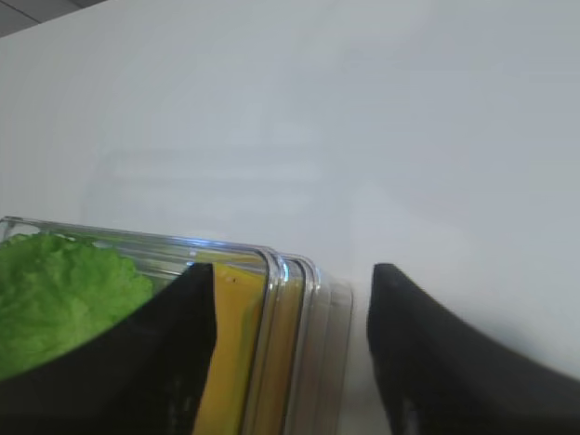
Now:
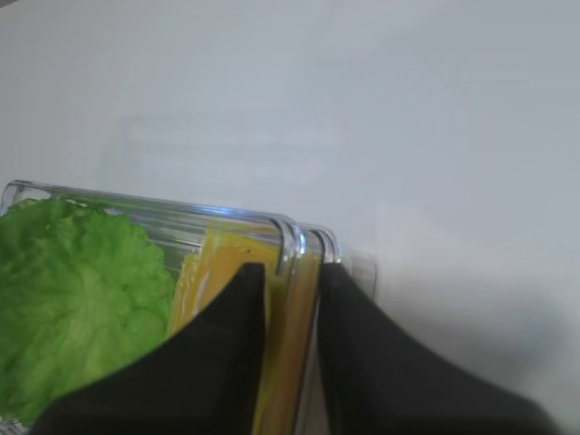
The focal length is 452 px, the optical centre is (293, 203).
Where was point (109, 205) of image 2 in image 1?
[96, 239]
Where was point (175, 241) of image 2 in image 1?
[162, 272]
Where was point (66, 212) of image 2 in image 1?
[56, 246]
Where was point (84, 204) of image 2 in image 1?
[72, 238]
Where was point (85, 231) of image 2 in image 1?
[74, 264]
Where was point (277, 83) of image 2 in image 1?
[258, 122]
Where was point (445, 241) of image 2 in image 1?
[414, 267]
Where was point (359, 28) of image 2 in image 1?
[332, 74]
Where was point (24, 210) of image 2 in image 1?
[15, 245]
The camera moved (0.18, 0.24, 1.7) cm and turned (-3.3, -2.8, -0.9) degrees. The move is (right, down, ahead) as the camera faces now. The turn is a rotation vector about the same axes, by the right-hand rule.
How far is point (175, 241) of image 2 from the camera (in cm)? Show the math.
In image 1: (162, 272)
Lens distortion: small
With the camera's turn undone = (162, 272) rotated by (3.3, 2.8, 0.9) degrees = (186, 243)
Disparity in x = 186 - 175 = 11 px
Pixels from centre = 186 - 293 = -107 px
Depth = (focal length * move right - pixels from centre * move ahead) / disparity = (452 * 0.18 - (-107) * 1.7) / 11 = (81.36 - (-181.9)) / 11 = 263.26 / 11 = 23.9 cm
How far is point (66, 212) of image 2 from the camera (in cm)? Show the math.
In image 1: (56, 246)
Lens distortion: small
With the camera's turn undone = (56, 246) rotated by (3.3, 2.8, 0.9) degrees = (84, 216)
Disparity in x = 84 - 66 = 18 px
Pixels from centre = 84 - 293 = -209 px
Depth = (focal length * move right - pixels from centre * move ahead) / disparity = (452 * 0.18 - (-209) * 1.7) / 18 = (81.36 - (-355.3)) / 18 = 436.66 / 18 = 24.3 cm
